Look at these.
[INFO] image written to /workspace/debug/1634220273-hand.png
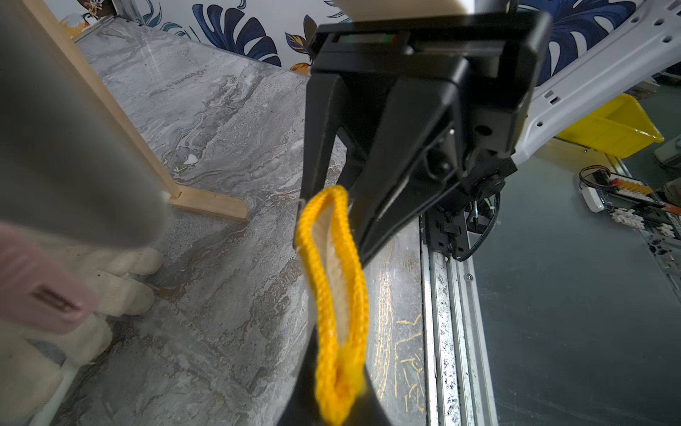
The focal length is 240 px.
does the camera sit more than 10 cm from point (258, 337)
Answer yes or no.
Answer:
Yes
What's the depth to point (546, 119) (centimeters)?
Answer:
Approximately 29.5 cm
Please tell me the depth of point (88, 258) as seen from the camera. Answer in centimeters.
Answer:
Approximately 21.9 cm
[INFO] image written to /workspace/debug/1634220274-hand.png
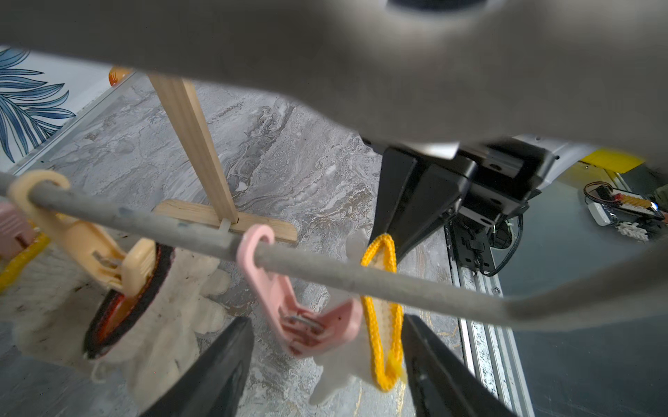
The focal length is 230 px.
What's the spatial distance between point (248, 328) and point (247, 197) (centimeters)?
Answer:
Approximately 34.3 cm
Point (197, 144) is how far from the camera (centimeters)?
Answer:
Approximately 23.0 cm
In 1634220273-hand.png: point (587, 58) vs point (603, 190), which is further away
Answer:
Point (603, 190)
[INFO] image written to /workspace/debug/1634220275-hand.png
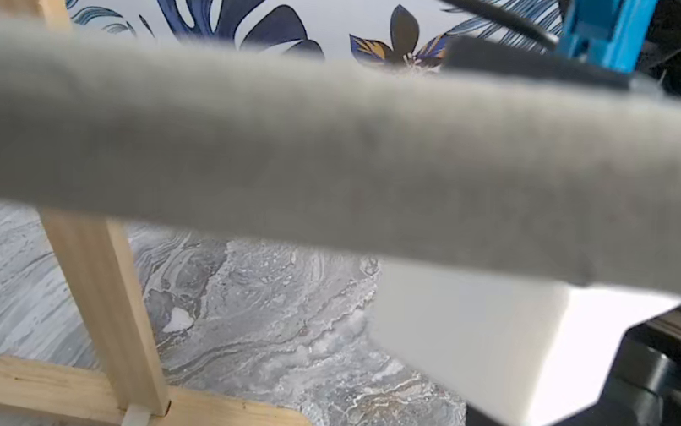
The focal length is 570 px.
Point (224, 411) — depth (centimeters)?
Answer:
Approximately 38.1 cm
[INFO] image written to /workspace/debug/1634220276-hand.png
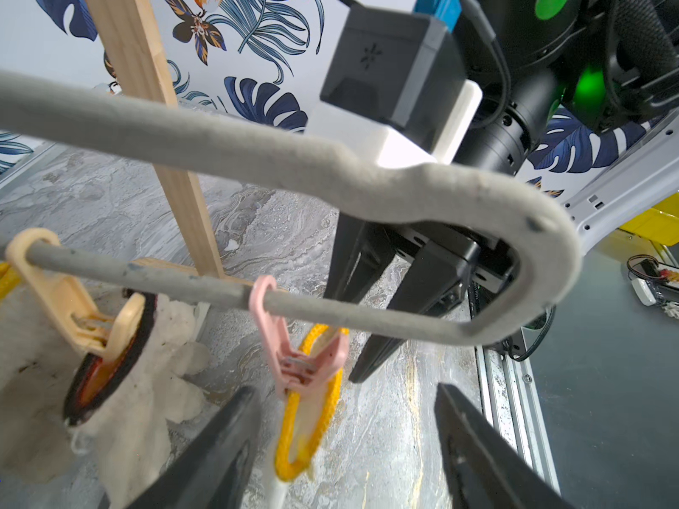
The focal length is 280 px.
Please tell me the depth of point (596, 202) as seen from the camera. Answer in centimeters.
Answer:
Approximately 35.2 cm
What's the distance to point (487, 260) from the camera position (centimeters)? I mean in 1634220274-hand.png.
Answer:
Approximately 43.0 cm
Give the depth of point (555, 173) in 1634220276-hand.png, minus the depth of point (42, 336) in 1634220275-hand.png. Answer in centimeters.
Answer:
21.7 cm
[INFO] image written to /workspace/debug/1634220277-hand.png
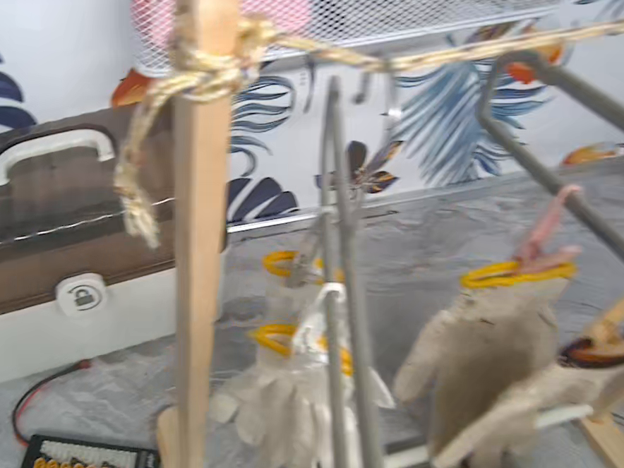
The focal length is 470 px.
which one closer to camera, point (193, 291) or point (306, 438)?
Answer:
Point (193, 291)
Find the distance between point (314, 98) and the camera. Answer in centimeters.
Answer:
Approximately 64.6 cm
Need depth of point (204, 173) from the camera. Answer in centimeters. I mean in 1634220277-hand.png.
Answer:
Approximately 14.8 cm
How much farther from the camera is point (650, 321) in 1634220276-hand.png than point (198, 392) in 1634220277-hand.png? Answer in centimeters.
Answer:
30.4 cm
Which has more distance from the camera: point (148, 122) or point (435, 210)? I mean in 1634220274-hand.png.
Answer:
Point (148, 122)
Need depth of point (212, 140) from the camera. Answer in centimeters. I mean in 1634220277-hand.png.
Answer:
Approximately 14.2 cm
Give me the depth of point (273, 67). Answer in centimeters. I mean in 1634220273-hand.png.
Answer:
Approximately 55.6 cm
